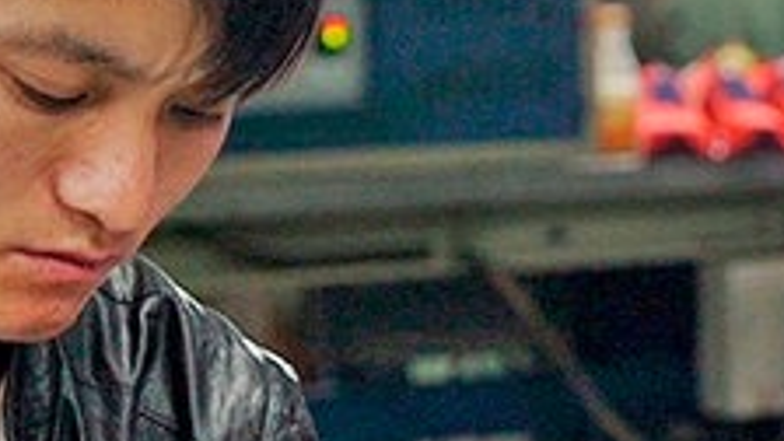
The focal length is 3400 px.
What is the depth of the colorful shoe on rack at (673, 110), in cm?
524.2
